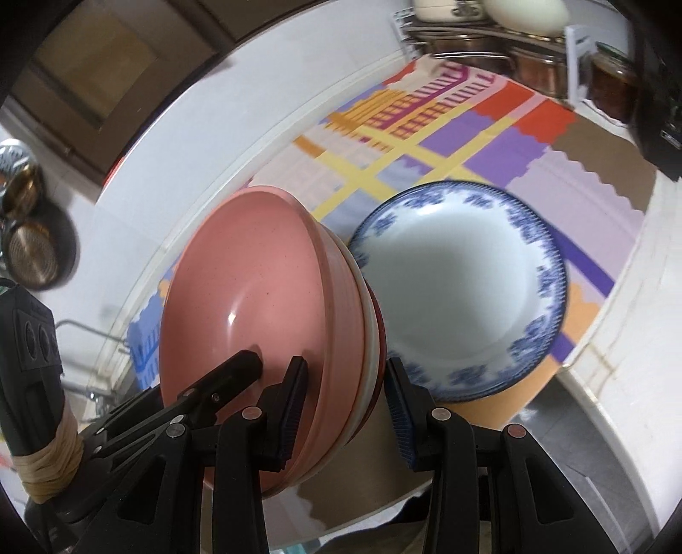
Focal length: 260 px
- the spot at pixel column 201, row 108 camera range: 327 millimeters.
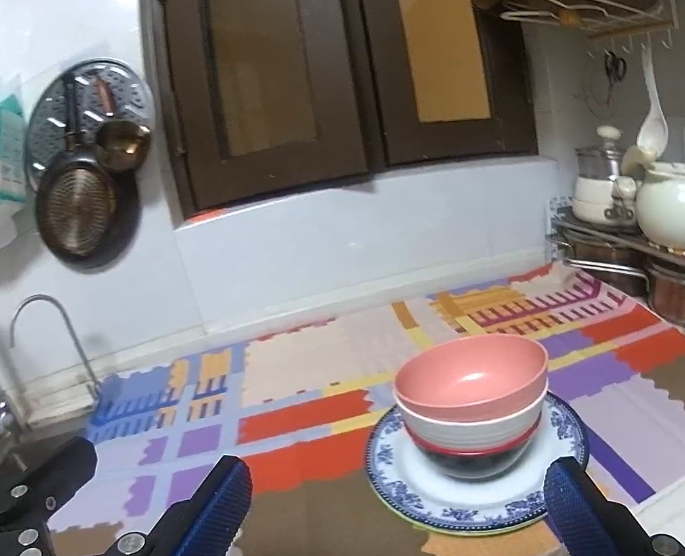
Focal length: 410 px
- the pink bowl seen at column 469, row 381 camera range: 340 millimeters.
